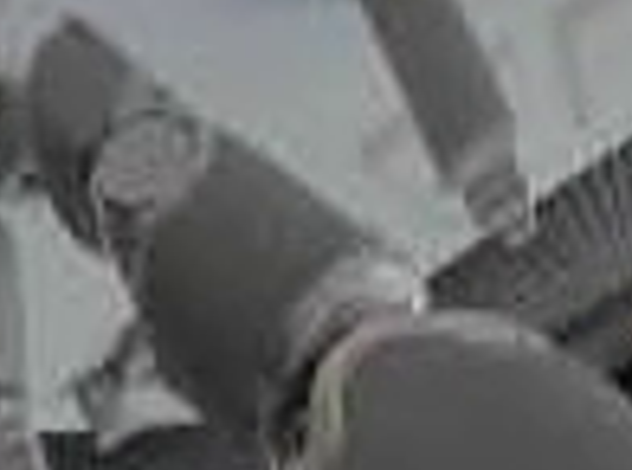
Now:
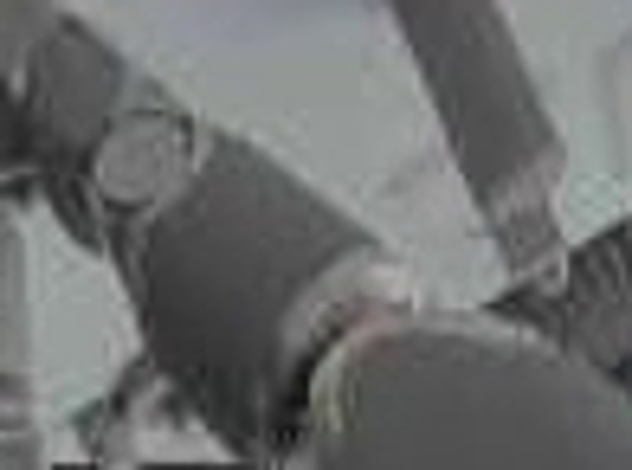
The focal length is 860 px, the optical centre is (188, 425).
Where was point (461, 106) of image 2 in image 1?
[424, 83]
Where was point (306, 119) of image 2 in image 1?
[279, 97]
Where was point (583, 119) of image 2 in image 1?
[539, 78]
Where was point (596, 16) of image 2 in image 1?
out of view
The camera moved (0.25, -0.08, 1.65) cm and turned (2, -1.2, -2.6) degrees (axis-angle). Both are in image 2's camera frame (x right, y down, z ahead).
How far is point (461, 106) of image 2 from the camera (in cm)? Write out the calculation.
In image 1: (424, 83)
Lens distortion: too large to triangulate
Depth ≈ 12.2 cm
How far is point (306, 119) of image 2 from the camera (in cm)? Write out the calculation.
In image 1: (279, 97)
Lens distortion: too large to triangulate
Depth ≈ 17.2 cm
